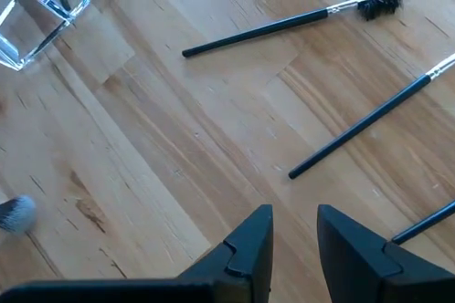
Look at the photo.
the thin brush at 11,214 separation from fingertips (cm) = 20
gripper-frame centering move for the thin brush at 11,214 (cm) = left: 18 / down: 4
